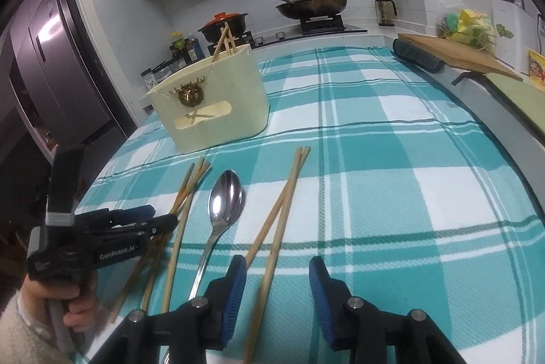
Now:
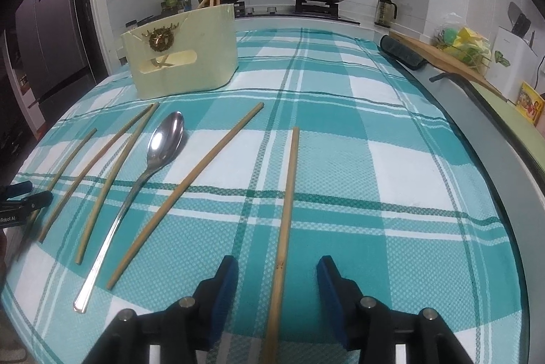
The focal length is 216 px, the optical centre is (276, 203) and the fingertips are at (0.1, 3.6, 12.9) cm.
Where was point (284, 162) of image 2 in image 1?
[344, 208]
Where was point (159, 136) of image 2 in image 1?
[218, 198]
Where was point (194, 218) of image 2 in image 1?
[274, 275]
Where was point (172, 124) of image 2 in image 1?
[229, 185]
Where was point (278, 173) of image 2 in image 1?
[342, 220]
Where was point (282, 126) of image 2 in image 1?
[333, 168]
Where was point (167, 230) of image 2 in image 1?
[250, 289]
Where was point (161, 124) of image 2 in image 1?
[215, 184]
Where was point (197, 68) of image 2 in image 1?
[233, 118]
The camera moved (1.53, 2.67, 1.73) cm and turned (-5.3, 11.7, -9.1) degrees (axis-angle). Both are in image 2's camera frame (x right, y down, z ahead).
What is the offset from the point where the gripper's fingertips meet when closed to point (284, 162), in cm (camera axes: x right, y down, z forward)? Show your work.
Same point in image 1: (344, 208)
Lens distortion: small
Without the rotation = (344, 208) rotated by (5.3, -11.7, 9.1) degrees = (298, 195)
Disparity in y = 195 - 162 = 33 px
Pixels from centre = 195 - 203 = -8 px
Depth = (focal length * move down - pixels from centre * move ahead) / disparity = (216 * 2.67 - (-8) * 1.73) / 33 = (576.72 - (-13.84)) / 33 = 590.56 / 33 = 17.9 cm
Right of the camera = (x - centre x) * depth / focal length = (284 - 276) * 17.9 / 216 = 0.7 cm
Down from the camera = (y - centre y) * depth / focal length = (162 - 203) * 17.9 / 216 = -3.4 cm
Offset = (right, down, depth) - fingertips = (0.7, -3.4, 17.9) - (0.1, 3.6, 12.9) = (0.6, -7.0, 5.0) cm
Between the fingers? no
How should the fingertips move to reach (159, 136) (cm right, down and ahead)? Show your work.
Same point in image 1: (218, 198)
Lens distortion: too large to triangulate
Estimated depth ~ 17.3 cm
Right of the camera ~ -10.9 cm
Down from the camera ~ -6.2 cm
Offset = (right, down, depth) - fingertips = (-10.9, -6.2, 17.3) - (0.1, 3.6, 12.9) = (-11.0, -9.8, 4.4) cm
Between the fingers? no
